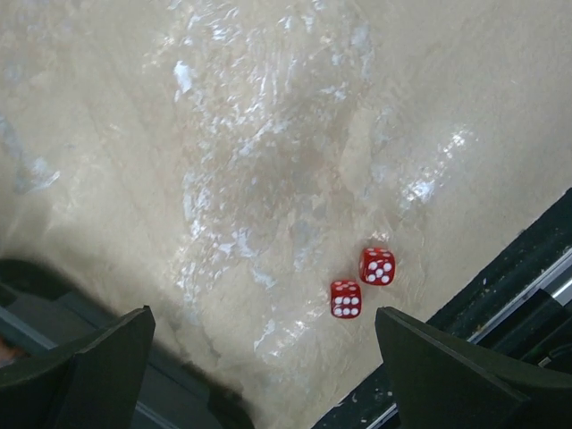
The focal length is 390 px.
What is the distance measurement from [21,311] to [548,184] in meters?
0.300

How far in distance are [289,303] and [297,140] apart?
101 mm

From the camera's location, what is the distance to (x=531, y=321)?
240 mm

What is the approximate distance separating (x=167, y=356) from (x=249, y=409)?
2.71 inches

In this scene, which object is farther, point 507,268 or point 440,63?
point 507,268

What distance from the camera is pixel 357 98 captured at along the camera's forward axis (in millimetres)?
214

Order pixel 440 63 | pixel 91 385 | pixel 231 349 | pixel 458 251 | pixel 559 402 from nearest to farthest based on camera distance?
pixel 559 402 → pixel 91 385 → pixel 440 63 → pixel 458 251 → pixel 231 349

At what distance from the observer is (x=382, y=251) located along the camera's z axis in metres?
0.225

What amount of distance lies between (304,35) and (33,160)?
0.577 ft

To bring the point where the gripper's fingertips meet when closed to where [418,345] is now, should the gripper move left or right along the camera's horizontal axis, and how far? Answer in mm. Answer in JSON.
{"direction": "right", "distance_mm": 45}

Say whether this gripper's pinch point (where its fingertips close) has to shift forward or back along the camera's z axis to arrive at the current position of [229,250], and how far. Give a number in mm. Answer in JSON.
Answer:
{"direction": "forward", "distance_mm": 93}

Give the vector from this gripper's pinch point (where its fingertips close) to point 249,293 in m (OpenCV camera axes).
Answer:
(-0.015, 0.012, 0.099)

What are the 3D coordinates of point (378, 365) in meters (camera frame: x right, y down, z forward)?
(0.060, 0.099, 0.255)

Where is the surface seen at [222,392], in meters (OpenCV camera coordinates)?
(-0.044, 0.123, 0.264)

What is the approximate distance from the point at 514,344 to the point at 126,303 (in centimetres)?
24.8

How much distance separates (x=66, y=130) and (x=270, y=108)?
0.398ft

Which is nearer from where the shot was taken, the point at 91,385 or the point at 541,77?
the point at 91,385

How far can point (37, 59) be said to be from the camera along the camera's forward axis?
0.701 feet

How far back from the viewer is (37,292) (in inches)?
8.62

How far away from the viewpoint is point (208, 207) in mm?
232

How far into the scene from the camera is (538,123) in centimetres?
21.5

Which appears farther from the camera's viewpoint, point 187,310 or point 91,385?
point 187,310

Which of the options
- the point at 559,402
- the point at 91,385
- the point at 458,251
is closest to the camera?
the point at 559,402

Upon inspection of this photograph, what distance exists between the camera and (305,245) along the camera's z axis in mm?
236

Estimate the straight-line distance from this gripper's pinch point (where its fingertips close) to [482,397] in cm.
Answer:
8.3

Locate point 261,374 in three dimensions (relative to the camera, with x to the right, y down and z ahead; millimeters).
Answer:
(-17, 108, 259)

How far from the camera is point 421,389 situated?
105mm
